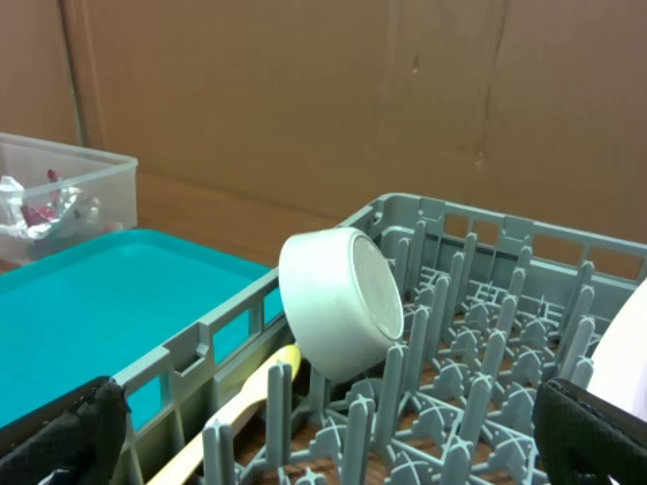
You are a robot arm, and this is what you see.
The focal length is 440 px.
<question>The yellow spoon at x=232, y=412 is the target. How far do I shift sideways and vertically to align? Answer in cm. No need to be exact. Use signs: + is left and up.</question>
<answer>6, -14</answer>
<question>How far ahead of the fingertips, along the approach axis, is the yellow spoon at x=232, y=412? Answer in cm. No need to be exact.</question>
<answer>13</answer>
<question>How far are the gripper fingertips from the grey rack at x=511, y=310? Answer in cm. No need to be exact.</question>
<answer>33</answer>
